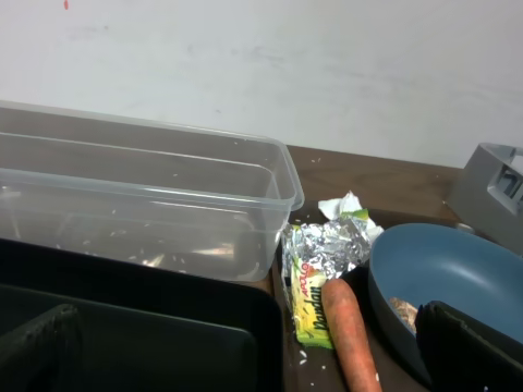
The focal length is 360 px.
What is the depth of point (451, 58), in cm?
58.3
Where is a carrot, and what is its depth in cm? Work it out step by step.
Position in the image: (341, 308)
Edge pixels: (333, 341), (365, 333)
Apparent size = sqrt((365 - 333)^2 + (341 - 333)^2) = 33 px
Physical size: about 2.5 cm
Distance from the camera = focal length * physical size / apparent size = 360 * 2.5 / 33 = 27.3 cm
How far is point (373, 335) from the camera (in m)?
0.305
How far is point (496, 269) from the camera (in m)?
0.368
